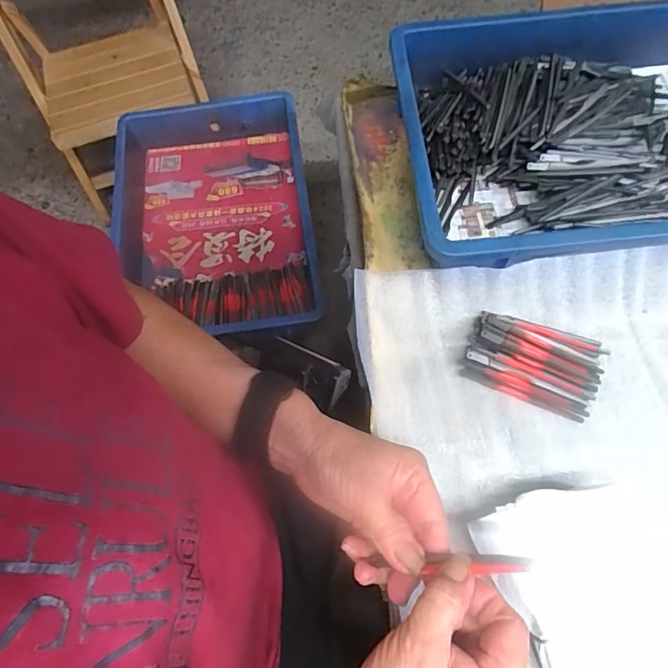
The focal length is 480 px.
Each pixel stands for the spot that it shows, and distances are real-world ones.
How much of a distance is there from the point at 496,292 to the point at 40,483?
0.37 meters

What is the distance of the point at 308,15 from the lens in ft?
4.76

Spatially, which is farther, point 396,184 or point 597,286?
point 396,184

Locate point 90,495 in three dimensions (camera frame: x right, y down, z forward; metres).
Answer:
(-0.105, 0.069, 0.206)

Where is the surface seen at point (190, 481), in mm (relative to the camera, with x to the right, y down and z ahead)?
(-80, 83, 268)

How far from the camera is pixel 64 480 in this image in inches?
7.77

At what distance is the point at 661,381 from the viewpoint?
1.319 ft

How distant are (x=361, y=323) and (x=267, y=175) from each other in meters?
0.50

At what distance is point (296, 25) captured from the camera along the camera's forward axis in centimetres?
142.5

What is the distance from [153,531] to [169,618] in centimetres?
4.0

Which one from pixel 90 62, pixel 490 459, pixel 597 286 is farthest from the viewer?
pixel 90 62

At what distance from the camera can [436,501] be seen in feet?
0.96

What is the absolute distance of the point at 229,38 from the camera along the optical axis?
143.6 cm

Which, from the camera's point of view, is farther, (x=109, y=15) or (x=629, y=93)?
(x=109, y=15)

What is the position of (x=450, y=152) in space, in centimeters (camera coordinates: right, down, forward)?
(11.7, -18.2, 47.9)

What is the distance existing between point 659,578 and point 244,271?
600 mm

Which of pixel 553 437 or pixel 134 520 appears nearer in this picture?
pixel 134 520

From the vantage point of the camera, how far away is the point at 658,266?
1.342ft

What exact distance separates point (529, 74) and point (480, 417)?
37.6 centimetres

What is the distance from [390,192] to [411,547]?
0.35 m

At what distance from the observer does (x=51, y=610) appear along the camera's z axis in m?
0.18

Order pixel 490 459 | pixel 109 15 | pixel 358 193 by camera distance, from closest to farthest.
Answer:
1. pixel 490 459
2. pixel 358 193
3. pixel 109 15

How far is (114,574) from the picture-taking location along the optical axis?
20.6cm
